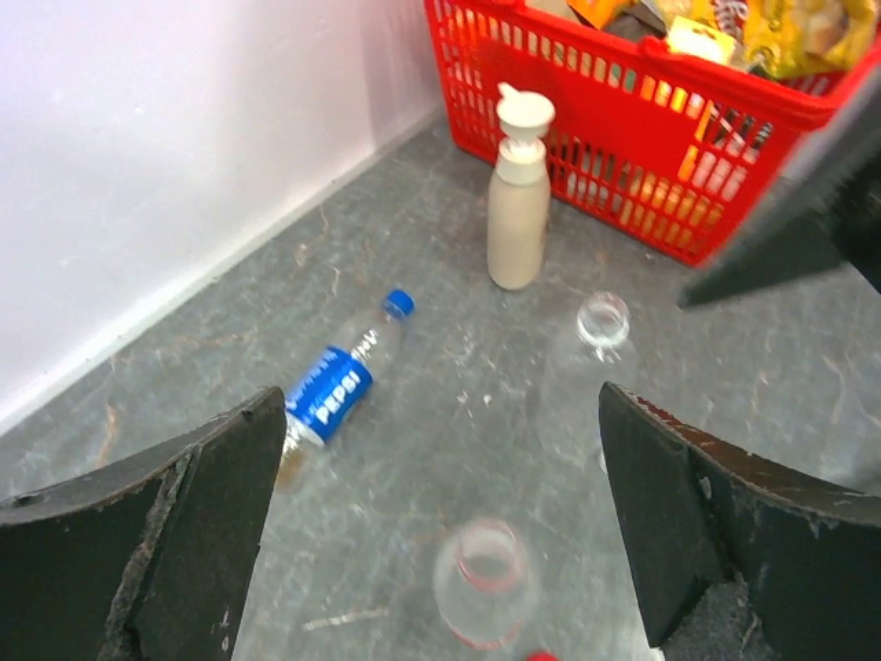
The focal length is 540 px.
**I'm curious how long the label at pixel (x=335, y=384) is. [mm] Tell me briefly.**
The longest measurement of the label at pixel (x=335, y=384) is around 74mm.

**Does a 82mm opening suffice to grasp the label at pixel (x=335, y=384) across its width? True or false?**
true

